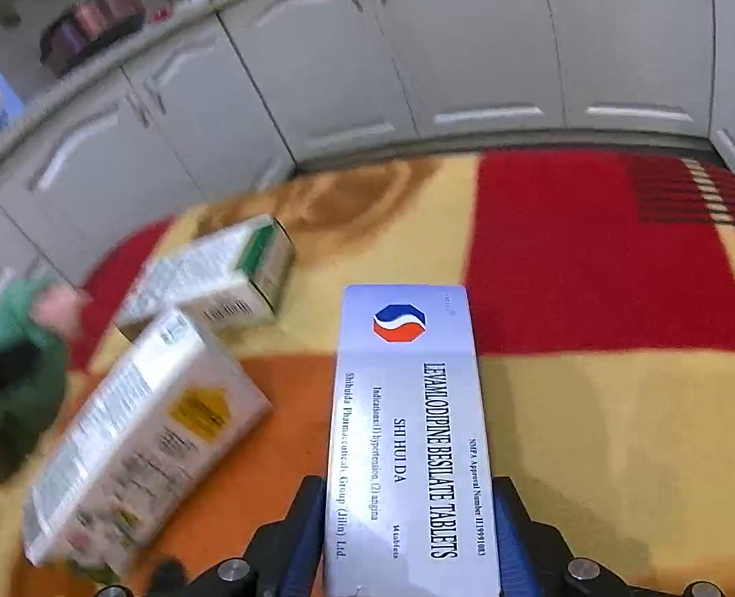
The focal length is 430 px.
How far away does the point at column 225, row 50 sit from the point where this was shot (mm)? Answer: ~1116 mm
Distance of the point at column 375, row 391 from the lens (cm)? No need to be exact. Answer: ~12 cm
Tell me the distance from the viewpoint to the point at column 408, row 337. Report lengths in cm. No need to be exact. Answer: ~13 cm
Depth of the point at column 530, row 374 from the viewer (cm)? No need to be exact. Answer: ~14 cm
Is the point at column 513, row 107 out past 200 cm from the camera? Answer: No
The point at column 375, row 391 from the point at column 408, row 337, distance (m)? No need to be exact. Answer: ~0.02 m
